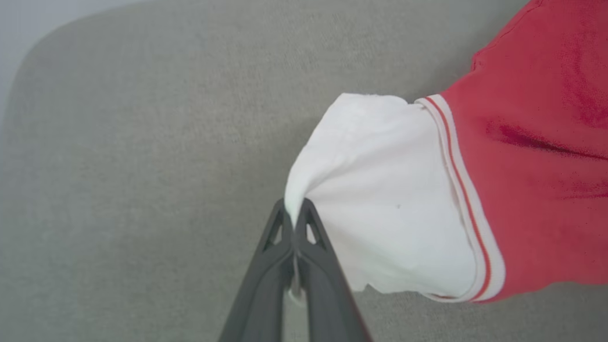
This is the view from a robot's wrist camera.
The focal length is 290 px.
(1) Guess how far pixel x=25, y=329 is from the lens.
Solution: 20.7 centimeters
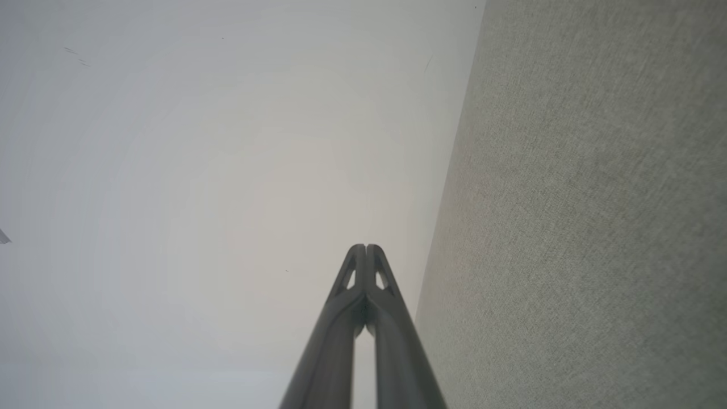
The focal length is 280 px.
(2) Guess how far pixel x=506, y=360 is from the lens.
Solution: 22.5 centimeters
